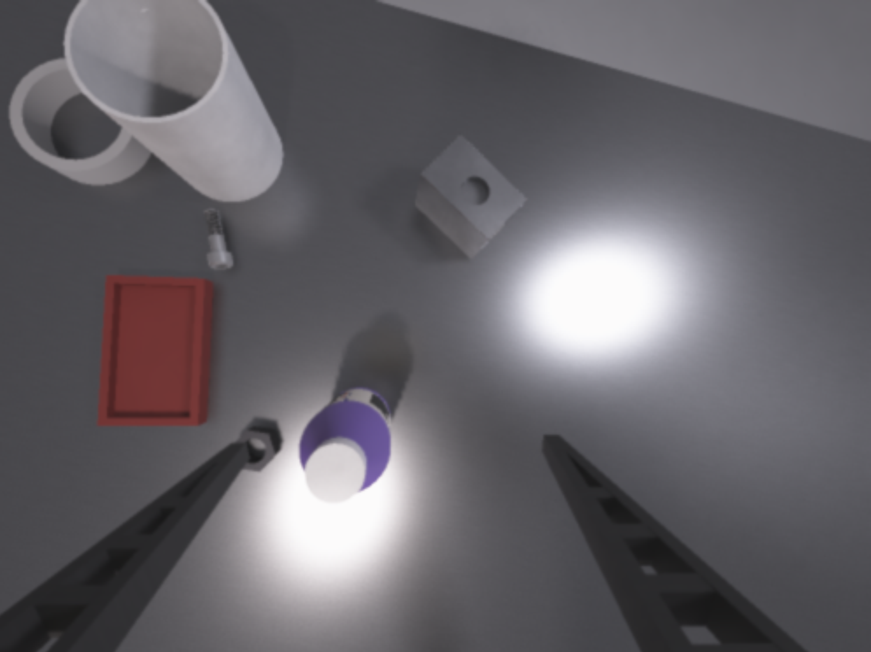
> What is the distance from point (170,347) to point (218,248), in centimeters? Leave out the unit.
9.5
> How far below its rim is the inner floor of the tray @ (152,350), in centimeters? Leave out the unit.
0.8
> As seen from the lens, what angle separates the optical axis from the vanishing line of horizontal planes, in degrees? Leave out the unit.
81
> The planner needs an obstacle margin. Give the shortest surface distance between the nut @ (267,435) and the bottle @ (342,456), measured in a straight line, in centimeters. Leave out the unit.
4.4
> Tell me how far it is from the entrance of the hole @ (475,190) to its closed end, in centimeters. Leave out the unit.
0.8
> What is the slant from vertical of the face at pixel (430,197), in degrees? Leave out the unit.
1
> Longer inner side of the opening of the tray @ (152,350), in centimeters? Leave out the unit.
11.1
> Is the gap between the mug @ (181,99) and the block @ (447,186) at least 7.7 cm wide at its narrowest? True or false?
true
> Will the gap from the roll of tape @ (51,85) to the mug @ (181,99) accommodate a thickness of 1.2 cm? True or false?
true
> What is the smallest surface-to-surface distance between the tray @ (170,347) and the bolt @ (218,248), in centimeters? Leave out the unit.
1.1
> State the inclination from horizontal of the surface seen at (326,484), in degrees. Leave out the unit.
0
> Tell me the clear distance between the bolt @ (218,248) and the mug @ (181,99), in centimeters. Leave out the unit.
1.3
